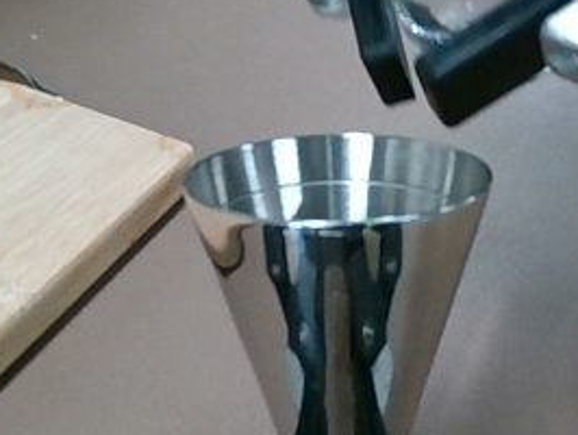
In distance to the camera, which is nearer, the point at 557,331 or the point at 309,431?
the point at 309,431

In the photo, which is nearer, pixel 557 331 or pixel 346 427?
pixel 346 427

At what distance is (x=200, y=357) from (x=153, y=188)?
6.7 cm

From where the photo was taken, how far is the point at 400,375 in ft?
0.418

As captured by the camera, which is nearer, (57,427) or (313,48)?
(57,427)

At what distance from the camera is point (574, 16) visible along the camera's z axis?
0.165 m

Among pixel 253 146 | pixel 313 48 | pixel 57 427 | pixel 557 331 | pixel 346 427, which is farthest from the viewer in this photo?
pixel 313 48

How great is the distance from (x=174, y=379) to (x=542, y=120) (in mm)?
229

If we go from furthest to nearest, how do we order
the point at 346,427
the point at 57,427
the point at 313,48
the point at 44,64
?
the point at 313,48
the point at 44,64
the point at 57,427
the point at 346,427

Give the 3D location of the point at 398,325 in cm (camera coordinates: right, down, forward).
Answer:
(1.6, 1.6, 12.2)

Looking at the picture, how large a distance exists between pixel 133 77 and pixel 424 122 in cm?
13.5

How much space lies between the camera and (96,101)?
37.6 centimetres

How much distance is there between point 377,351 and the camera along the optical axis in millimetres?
123

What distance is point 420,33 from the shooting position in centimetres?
18.1

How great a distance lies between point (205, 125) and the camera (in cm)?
36.8

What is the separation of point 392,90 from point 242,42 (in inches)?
9.77

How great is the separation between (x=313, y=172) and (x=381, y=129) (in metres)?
0.236

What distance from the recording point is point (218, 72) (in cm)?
40.4

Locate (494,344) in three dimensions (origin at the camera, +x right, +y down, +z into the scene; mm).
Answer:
(70, 43, 281)

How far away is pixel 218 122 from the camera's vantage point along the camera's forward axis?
0.370 m

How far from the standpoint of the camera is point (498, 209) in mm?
341

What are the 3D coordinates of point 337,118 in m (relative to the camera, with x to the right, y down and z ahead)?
(0.023, -0.045, 0.383)

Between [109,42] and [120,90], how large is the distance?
4.4 centimetres
